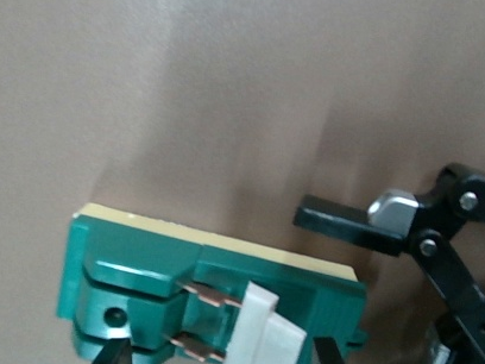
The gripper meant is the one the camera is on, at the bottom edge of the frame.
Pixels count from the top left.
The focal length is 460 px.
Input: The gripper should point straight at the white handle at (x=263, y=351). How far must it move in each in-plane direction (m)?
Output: Right 0.016 m; up 0.006 m
